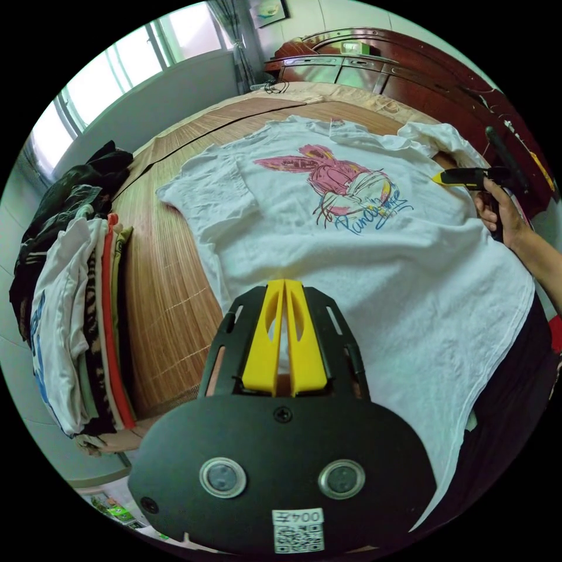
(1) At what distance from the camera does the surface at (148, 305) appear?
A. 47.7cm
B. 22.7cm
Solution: B. 22.7cm
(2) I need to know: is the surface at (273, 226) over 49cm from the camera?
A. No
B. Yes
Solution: A. No
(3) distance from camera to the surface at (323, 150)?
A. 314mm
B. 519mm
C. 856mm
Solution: A. 314mm
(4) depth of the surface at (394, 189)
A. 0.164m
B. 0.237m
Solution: B. 0.237m
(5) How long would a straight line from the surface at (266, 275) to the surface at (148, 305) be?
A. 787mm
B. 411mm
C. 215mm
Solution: C. 215mm
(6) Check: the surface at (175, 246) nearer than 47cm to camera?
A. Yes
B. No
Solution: A. Yes
